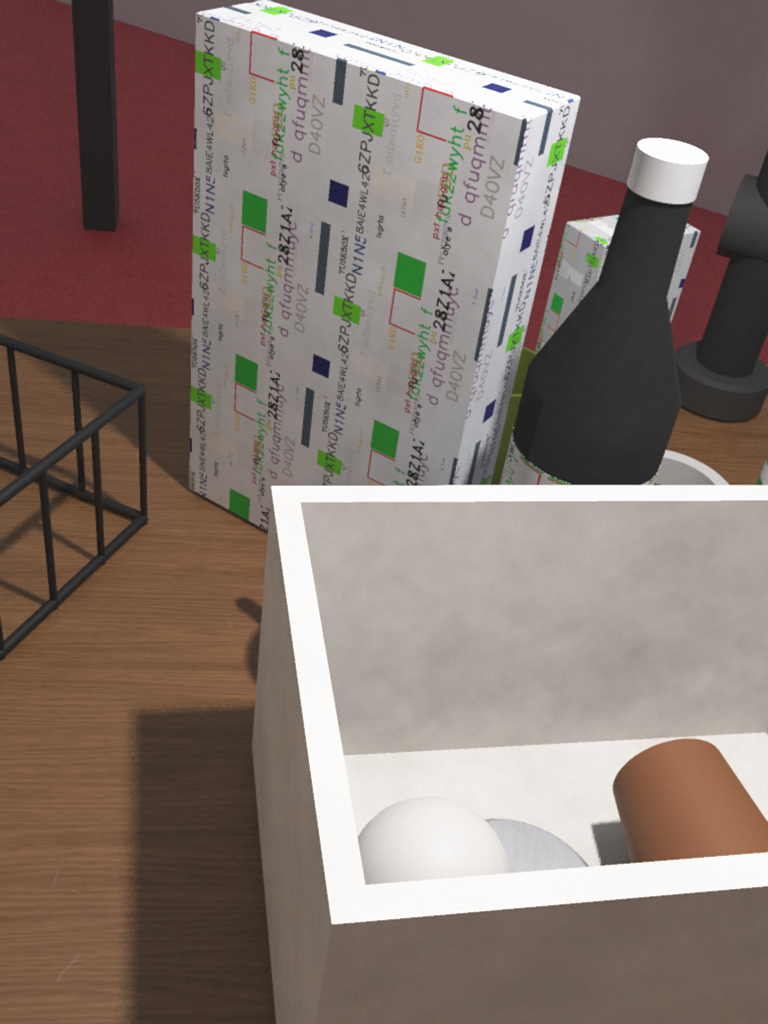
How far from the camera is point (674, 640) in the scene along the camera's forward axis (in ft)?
1.746

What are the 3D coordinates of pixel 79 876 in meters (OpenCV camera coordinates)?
(-0.139, 0.166, 0.480)

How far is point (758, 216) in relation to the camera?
30.87 inches

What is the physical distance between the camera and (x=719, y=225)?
10.820 ft

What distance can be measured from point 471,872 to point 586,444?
0.668 ft

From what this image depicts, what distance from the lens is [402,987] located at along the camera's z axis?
319 millimetres

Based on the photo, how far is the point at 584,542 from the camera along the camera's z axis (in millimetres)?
478

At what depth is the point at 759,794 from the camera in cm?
56.0

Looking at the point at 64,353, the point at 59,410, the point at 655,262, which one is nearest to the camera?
the point at 655,262

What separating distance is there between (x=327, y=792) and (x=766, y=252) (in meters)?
0.628

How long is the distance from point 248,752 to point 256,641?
0.081 metres

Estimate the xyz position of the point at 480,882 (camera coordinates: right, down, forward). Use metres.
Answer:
(0.028, 0.108, 0.306)

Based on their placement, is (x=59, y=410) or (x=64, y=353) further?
(x=64, y=353)

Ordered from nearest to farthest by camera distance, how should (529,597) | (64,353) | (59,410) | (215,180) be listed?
(529,597)
(215,180)
(59,410)
(64,353)

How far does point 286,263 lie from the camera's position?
0.570m

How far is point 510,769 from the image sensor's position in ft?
1.811

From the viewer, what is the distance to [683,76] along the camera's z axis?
3.243 metres

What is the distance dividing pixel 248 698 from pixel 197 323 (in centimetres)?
22.5

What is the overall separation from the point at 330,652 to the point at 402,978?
0.197m

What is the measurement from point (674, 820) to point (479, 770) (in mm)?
118

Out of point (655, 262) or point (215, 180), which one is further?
point (215, 180)

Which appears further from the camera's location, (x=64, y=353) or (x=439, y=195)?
(x=64, y=353)

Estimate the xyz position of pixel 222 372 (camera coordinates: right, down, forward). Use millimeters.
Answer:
(-98, -85, 638)
